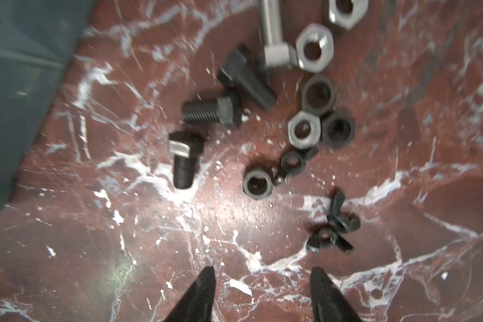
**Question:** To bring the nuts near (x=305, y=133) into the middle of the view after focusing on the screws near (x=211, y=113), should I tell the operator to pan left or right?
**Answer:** right

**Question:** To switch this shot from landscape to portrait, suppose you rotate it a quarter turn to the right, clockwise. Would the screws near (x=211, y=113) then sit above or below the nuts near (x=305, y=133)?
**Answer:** above

